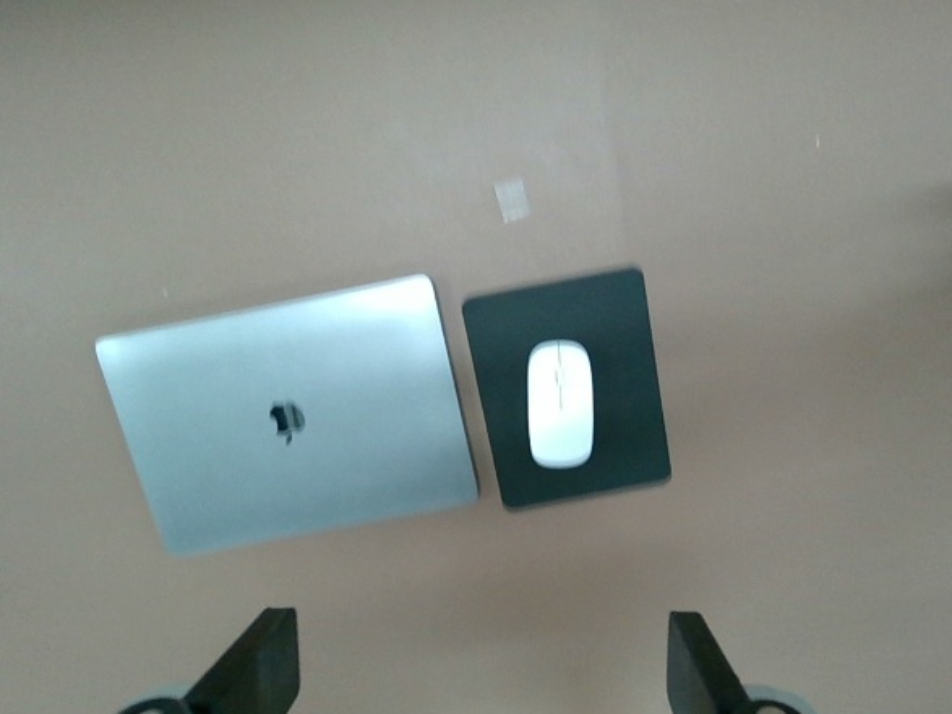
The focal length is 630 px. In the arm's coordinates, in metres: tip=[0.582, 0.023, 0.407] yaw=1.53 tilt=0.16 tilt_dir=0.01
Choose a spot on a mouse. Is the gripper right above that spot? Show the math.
Mouse: pixel (560, 388)
Spot straight below the gripper: (508, 346)
Gap right in the image ~ 0.047 m
Gap up in the image ~ -0.038 m
Image right, in the arm's axes = (cos(yaw), sin(yaw)) = (cos(1.53), sin(1.53)) = (0.041, 0.999)
Image up, in the arm's axes = (-sin(yaw), cos(yaw)) = (-0.999, 0.041)
Move = gap right * image right + gap up * image up = 0.047 * (0.041, 0.999) + (-0.038) * (-0.999, 0.041) = (0.040, 0.045) m
Target = tip + move = (0.582, 0.023) + (0.040, 0.045) = (0.622, 0.068) m
Length of the move = sqrt(0.040**2 + 0.045**2) = 0.060 m
Lined up (within 0.02 m)? 0.060 >= 0.02, so no
